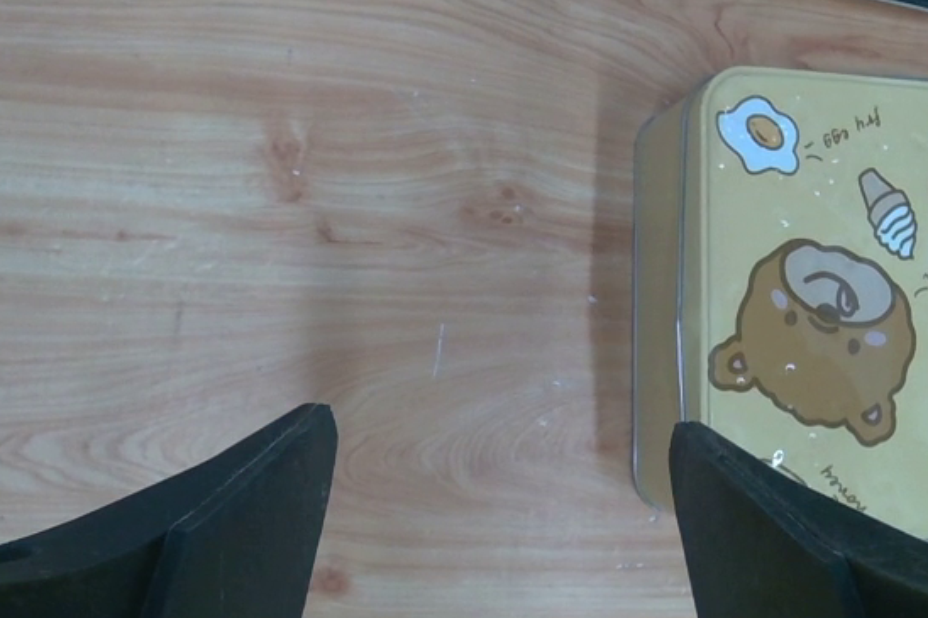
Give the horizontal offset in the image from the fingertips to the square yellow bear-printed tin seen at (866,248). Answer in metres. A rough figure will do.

Right: 0.14 metres.

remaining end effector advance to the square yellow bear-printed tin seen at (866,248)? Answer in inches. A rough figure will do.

Approximately 5 inches.

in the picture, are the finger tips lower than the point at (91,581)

No.

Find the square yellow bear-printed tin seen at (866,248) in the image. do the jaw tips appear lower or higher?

Lower.

